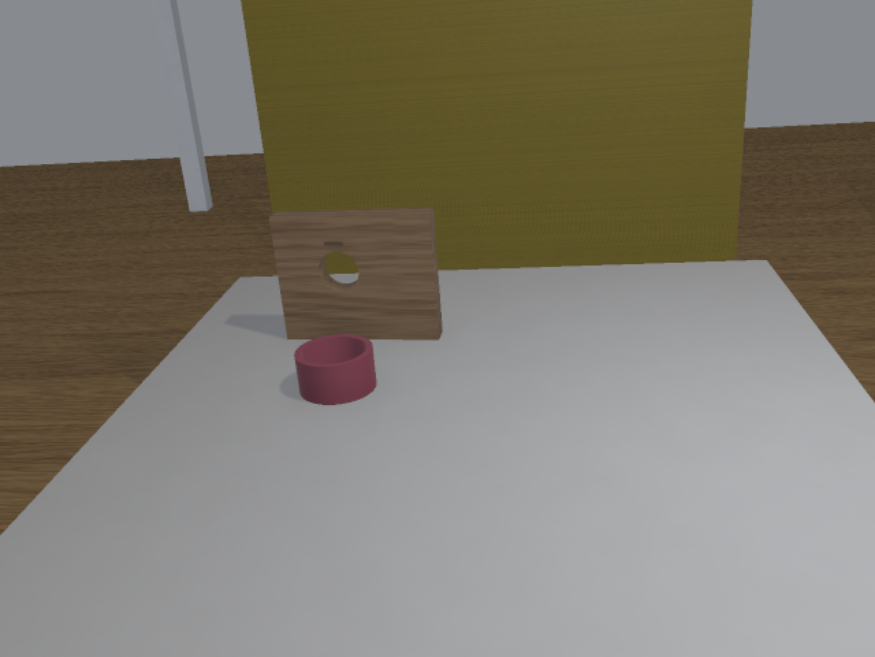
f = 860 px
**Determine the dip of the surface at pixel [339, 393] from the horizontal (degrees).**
90

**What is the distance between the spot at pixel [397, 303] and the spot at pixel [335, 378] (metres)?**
0.19

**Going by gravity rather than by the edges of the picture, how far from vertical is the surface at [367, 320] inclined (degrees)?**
0

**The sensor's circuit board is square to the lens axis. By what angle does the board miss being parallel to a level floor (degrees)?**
67

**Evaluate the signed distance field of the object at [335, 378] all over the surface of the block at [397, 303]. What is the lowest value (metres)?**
0.09

